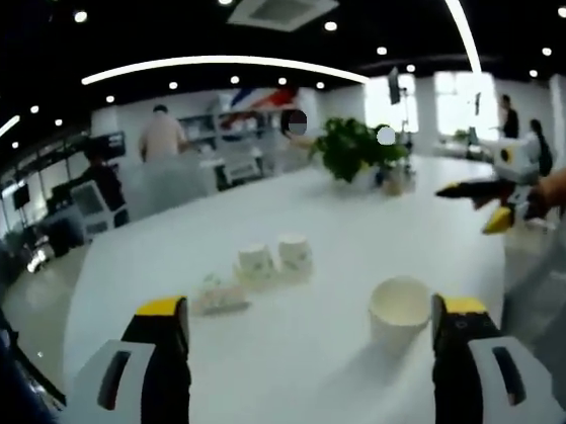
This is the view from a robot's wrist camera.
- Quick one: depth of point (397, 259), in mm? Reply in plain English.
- In this image, the depth of point (397, 259) is roughly 389 millimeters.
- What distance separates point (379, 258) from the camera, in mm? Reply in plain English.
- Seen from the camera, point (379, 258) lies at a depth of 407 millimeters.
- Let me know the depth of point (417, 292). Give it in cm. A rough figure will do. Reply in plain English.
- The camera sees point (417, 292) at a depth of 19 centimeters.
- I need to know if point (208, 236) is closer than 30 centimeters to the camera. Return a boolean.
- False
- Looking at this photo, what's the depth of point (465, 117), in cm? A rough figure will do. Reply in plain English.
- The z-distance from the camera to point (465, 117) is 340 centimeters.
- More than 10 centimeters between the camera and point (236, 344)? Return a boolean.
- True
